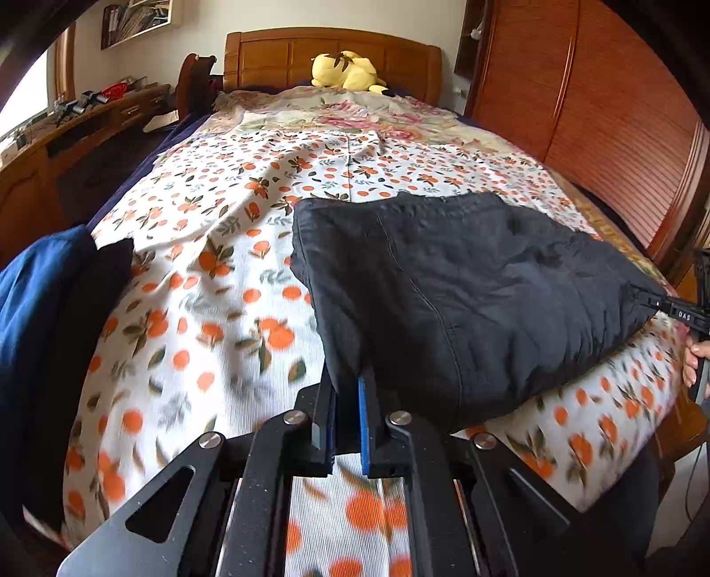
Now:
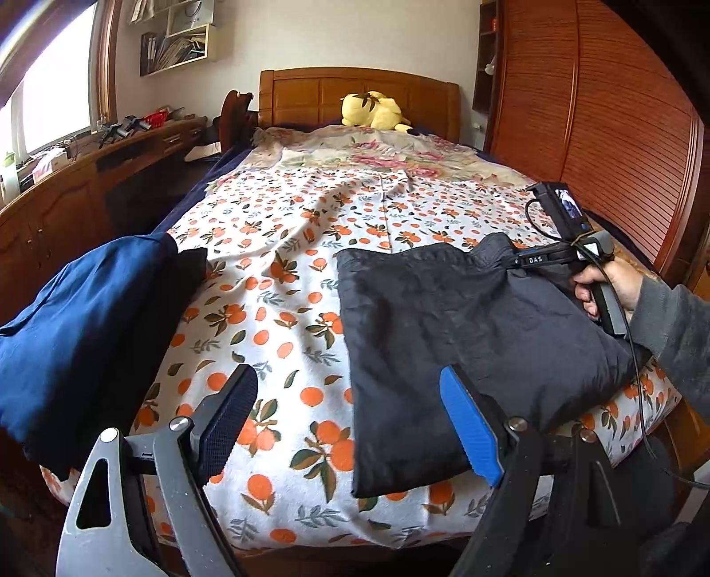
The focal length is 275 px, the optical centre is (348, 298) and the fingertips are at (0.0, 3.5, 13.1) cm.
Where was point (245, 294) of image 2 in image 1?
[169, 297]
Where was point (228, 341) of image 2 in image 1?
[145, 365]
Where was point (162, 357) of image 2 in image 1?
[81, 387]
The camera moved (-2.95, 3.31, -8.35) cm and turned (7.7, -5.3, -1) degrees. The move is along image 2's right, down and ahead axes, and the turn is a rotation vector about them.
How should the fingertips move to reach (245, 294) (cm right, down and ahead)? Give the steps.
In image 1: (169, 297)
Lens distortion: too large to triangulate
Depth by eye ≈ 34.0 cm
Right of the camera ≈ -13.4 cm
Down from the camera ≈ -0.4 cm
Offset = (right, down, depth) − fingertips = (-13.4, -0.4, 34.0) − (0.0, 3.5, 13.1) = (-13.4, -3.9, 20.9) cm
Between the fingers? no
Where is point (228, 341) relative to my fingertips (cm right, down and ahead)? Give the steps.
In image 1: (145, 365)
Lens distortion: too large to triangulate
Depth by eye ≈ 27.4 cm
Right of the camera ≈ -12.9 cm
Down from the camera ≈ 4.7 cm
Offset = (right, down, depth) − fingertips = (-12.9, 4.7, 27.4) − (0.0, 3.5, 13.1) = (-12.9, 1.2, 14.3) cm
Between the fingers? no
